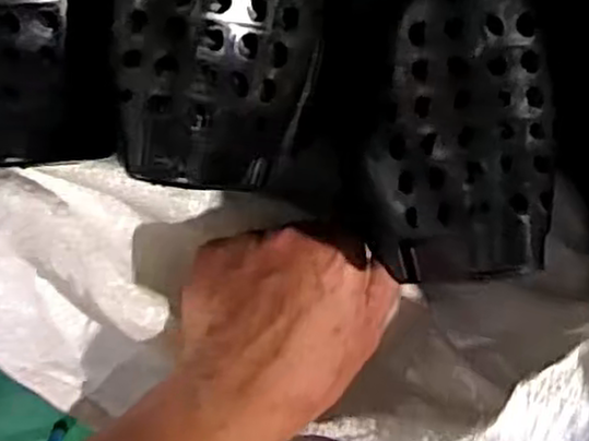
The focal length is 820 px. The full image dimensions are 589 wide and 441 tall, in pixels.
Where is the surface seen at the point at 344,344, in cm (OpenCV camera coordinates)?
(2.4, 5.7, 37.7)

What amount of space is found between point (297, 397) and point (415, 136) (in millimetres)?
127

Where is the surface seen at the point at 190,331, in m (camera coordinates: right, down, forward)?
(-0.048, 0.052, 0.384)

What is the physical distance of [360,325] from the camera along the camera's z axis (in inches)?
15.13

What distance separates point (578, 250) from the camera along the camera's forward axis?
44.1cm

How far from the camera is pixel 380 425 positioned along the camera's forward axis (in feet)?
1.271

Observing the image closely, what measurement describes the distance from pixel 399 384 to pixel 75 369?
0.168m

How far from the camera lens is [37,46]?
326 mm

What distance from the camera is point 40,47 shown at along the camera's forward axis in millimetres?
327

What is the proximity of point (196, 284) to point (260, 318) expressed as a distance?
3.9 cm

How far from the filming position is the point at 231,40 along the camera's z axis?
12.08 inches

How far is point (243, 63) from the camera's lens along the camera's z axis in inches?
12.26

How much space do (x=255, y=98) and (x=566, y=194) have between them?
0.690 ft

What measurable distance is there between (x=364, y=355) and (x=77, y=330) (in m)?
0.145

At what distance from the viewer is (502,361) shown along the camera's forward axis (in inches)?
17.52

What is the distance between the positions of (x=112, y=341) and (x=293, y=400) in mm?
107

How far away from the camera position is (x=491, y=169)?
0.315 m

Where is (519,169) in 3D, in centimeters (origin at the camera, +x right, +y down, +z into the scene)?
(8.9, -2.0, 31.7)
